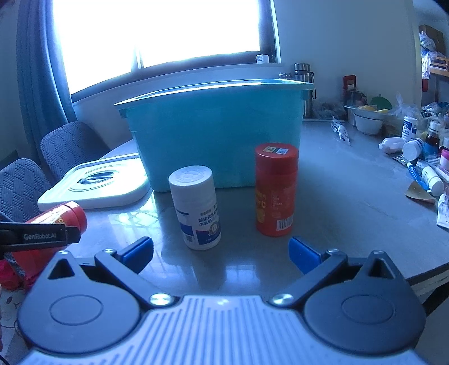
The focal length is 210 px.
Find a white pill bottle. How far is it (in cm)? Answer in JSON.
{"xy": [196, 208], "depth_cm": 20.3}
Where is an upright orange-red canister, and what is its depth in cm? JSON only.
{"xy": [276, 194], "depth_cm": 21.1}
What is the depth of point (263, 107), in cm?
26.4
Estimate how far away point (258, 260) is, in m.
0.216
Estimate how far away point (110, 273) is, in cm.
6.5
